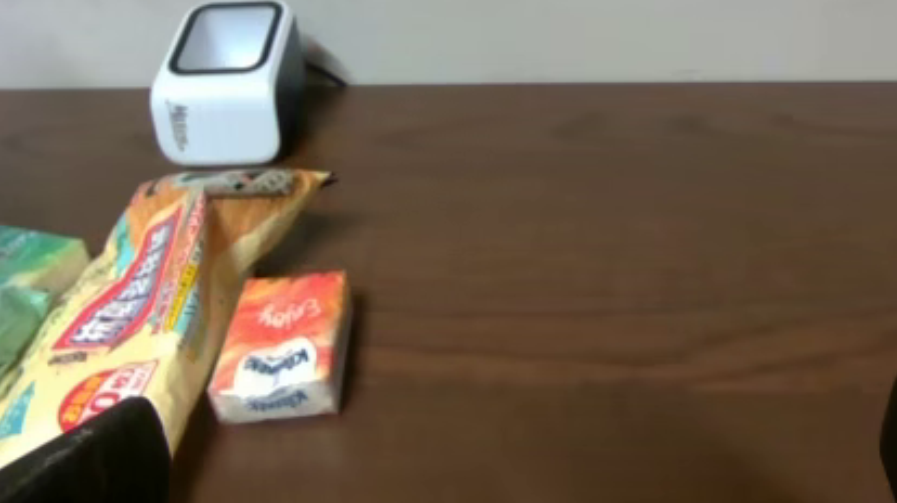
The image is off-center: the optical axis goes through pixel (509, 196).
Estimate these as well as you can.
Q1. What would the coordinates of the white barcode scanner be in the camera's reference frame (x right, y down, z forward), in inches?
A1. (-7.6, -3.1, 19.0)

